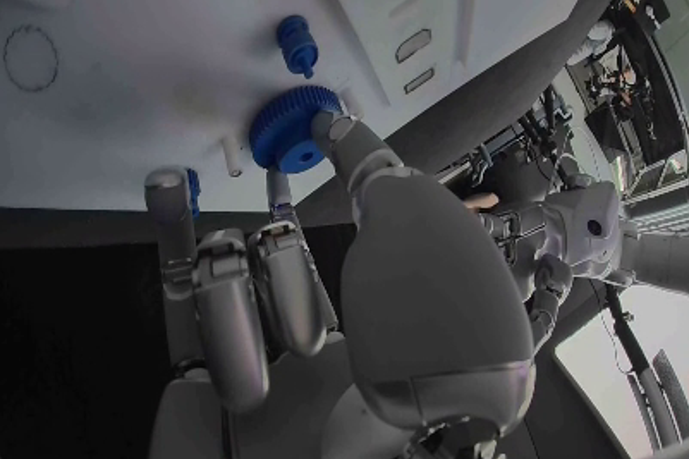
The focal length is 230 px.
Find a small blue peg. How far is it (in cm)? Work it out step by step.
Pixel: (296, 43)
Edges: (285, 17), (310, 78)
Size in pixels = √((310 − 285)² + (78 − 17)²) = 66 px
Real size ≈ 2.4 cm
Distance from the camera = focal length × real size ÷ size in pixels = 230 × 2.4 ÷ 66 = 8.4 cm
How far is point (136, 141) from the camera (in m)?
0.085
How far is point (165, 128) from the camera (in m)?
0.091
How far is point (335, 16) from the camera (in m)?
0.089
